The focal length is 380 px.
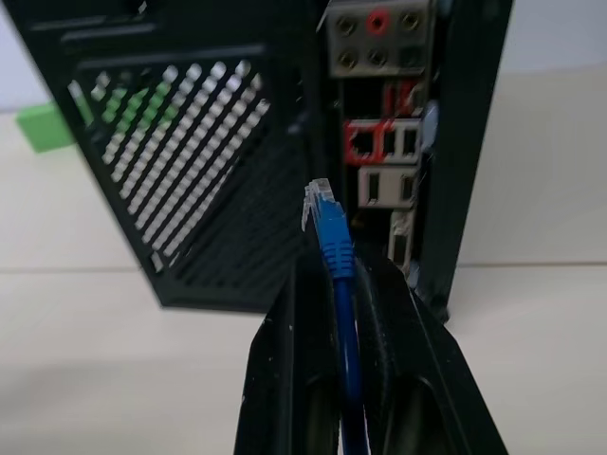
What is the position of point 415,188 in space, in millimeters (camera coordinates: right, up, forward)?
(54, 18, 171)

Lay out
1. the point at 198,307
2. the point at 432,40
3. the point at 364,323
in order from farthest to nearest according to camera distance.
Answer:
1. the point at 198,307
2. the point at 432,40
3. the point at 364,323

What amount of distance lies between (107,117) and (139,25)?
48mm

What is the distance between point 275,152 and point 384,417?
0.127 metres

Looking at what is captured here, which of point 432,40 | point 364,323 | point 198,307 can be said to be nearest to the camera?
point 364,323

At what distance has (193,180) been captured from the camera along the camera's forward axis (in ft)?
0.604

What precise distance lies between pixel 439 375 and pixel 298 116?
12.1 cm

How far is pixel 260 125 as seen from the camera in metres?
0.159

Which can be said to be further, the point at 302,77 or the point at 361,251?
the point at 302,77

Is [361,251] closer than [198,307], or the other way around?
[361,251]

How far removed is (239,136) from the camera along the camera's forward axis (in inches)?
6.47

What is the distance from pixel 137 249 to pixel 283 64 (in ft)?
0.467

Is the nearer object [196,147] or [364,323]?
[364,323]

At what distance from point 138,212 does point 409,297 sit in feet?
0.567

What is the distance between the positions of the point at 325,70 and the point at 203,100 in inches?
2.07

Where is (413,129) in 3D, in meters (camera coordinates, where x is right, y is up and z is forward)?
(0.048, 0.040, 0.154)

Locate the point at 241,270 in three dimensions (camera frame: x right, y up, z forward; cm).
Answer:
(-3.4, -2.6, 22.0)

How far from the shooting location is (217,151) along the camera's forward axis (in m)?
0.171

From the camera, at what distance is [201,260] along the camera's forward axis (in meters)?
0.219

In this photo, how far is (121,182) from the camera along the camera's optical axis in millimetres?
191

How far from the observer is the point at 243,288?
0.230 m

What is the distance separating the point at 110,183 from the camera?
0.193m

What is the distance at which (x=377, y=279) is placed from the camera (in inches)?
2.84
